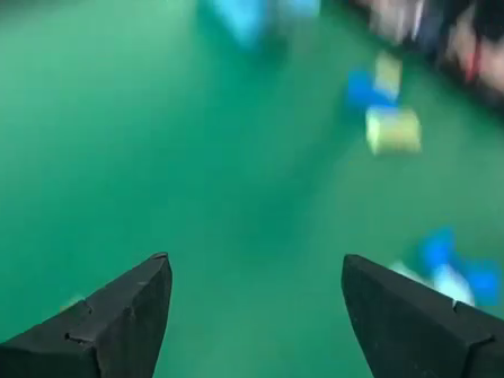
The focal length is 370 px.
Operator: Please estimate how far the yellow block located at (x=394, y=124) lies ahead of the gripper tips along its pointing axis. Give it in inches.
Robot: 14.1in
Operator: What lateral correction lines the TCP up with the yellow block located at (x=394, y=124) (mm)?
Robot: right 196mm
